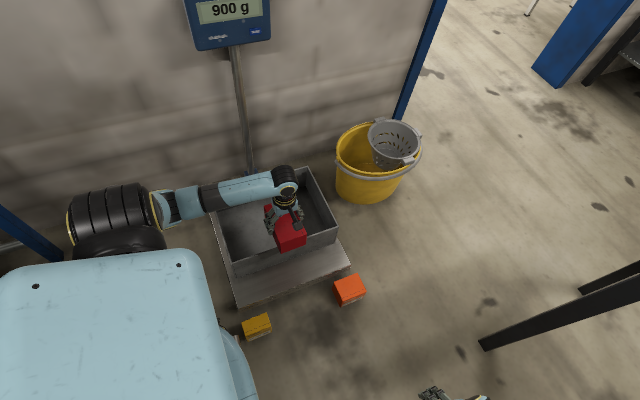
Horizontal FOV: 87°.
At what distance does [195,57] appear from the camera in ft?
3.40

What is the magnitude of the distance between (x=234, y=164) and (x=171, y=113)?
393 mm

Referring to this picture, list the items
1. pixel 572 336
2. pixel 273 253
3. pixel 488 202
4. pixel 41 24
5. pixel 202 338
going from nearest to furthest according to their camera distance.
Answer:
pixel 202 338, pixel 41 24, pixel 273 253, pixel 572 336, pixel 488 202

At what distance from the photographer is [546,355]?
1.25 metres

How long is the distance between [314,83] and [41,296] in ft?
3.78

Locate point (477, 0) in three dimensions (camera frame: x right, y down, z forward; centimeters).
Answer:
(125.8, -159.3, 269.8)

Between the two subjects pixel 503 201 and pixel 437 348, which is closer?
pixel 437 348

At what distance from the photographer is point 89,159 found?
1179 millimetres

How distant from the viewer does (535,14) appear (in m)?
2.65

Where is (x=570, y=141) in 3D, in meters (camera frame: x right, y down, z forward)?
(1.406, -0.328, 1.897)

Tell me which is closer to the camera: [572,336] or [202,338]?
[202,338]

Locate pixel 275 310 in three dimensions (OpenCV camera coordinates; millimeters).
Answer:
(-166, 412, 1261)

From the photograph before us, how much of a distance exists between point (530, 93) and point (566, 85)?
0.986 feet

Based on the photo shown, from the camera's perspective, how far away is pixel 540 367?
4.037ft

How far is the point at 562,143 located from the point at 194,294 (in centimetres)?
214.9

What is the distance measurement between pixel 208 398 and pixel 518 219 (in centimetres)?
161.7

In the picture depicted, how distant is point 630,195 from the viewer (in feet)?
5.63

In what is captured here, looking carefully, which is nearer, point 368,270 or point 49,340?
point 49,340

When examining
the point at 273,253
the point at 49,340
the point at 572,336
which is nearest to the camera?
the point at 49,340

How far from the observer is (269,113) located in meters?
1.35

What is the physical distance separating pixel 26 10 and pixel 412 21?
115.6 cm

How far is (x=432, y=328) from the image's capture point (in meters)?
1.27

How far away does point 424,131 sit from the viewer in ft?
6.04
